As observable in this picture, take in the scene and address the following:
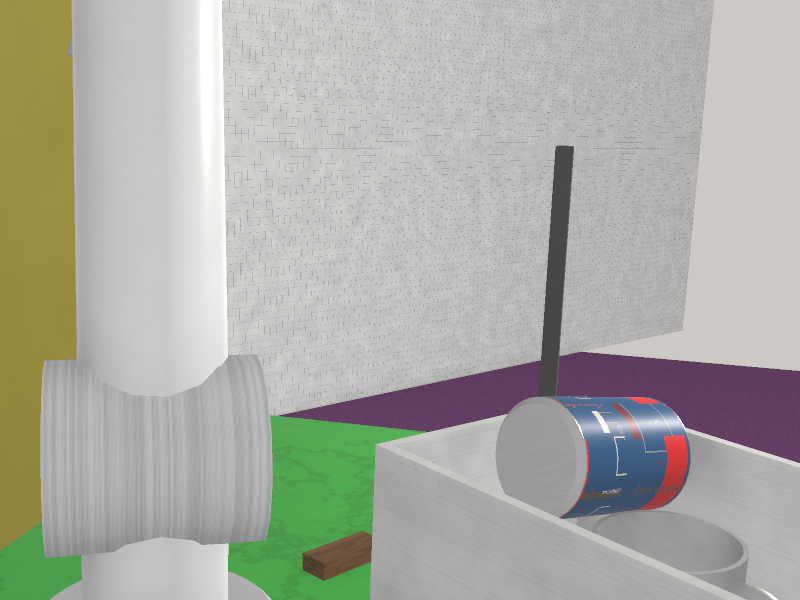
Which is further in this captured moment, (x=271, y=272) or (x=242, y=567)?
(x=271, y=272)

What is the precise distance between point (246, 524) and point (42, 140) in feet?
1.65

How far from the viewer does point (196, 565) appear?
22.15 inches

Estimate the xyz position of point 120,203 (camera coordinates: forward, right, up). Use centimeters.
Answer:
(54.3, -14.6, 5.1)

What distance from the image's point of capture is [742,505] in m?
0.67

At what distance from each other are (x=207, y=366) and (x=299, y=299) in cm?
344.9

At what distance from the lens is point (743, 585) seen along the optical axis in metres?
0.58

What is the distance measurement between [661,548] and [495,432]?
131mm

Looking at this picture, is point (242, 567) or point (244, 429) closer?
point (244, 429)

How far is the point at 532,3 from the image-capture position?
4599mm

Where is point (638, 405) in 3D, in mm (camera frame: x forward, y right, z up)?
(659, 152, -67)

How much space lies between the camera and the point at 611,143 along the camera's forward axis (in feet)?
16.91

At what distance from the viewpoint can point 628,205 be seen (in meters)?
5.34

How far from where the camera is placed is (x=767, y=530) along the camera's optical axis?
2.162ft

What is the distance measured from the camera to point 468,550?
1.938 ft

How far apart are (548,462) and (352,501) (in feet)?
0.97

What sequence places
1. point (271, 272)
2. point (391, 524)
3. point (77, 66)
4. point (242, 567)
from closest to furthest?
1. point (77, 66)
2. point (391, 524)
3. point (242, 567)
4. point (271, 272)

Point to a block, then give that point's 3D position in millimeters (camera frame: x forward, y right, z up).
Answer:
[338,556], at (734, -44, -182)
